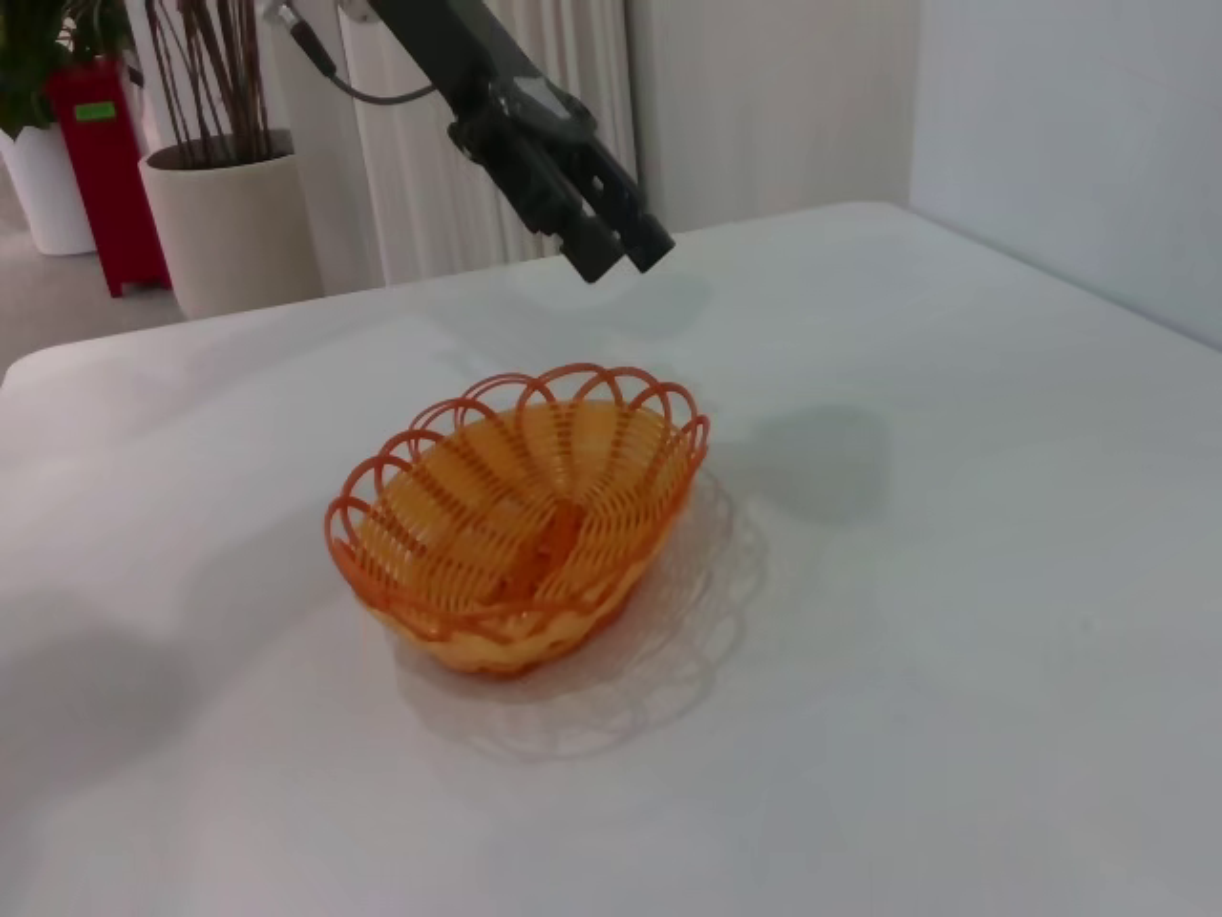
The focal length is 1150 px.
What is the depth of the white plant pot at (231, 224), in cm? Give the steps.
Actual size ≈ 26.5 cm
Edges: (161, 240), (305, 209)
Size in the image = √((305 - 161)² + (240 - 209)²) = 147 px
Depth = focal length × actual size / size in the image = 1150 × 26.5 / 147 = 207.3 cm
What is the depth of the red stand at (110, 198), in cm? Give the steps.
Actual size ≈ 48.4 cm
Edges: (82, 66), (129, 282)
Size in the image = √((129 - 82)² + (282 - 66)²) = 221 px
Depth = focal length × actual size / size in the image = 1150 × 48.4 / 221 = 251.9 cm
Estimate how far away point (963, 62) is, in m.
0.753
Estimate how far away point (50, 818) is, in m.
0.356
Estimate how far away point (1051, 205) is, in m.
0.701
